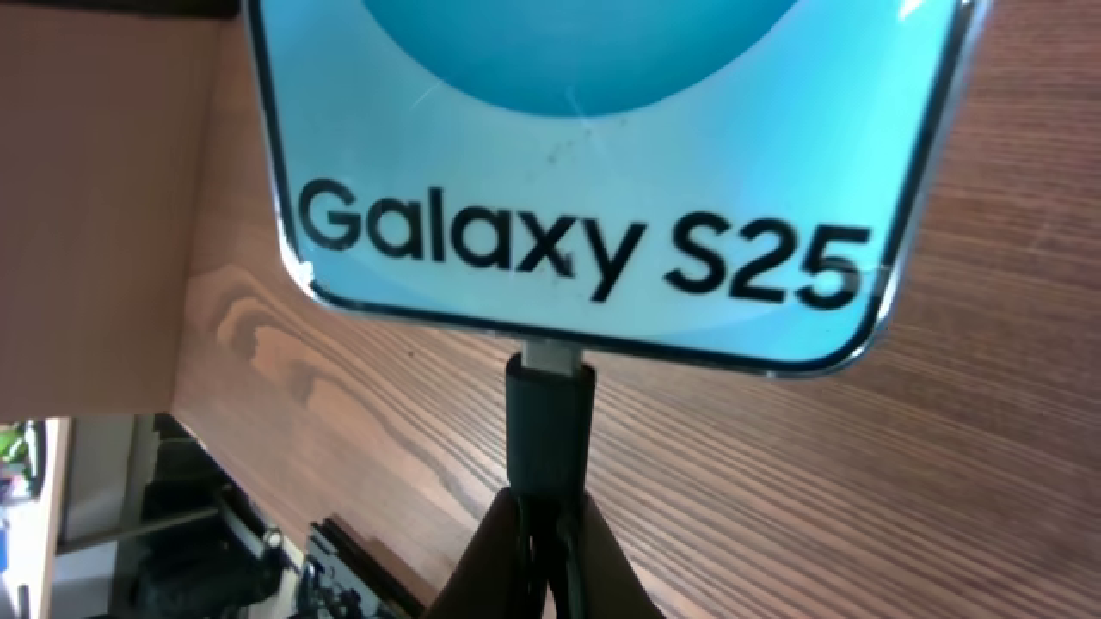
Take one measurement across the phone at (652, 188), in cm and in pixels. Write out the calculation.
Actual span ≈ 6.6 cm
Endpoints: (276, 188), (924, 188)
Span in the image = 924 - 276 = 648 px
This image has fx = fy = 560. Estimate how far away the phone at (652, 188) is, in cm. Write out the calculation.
Distance = focal length · actual span / span in the image = 560 · 6.6 / 648 = 5.7 cm
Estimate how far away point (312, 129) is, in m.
0.06
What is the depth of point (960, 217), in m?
0.23
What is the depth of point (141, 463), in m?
2.03
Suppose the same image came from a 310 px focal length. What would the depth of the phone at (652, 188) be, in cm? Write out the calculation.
Distance = focal length · actual span / span in the image = 310 · 6.6 / 648 = 3.2 cm
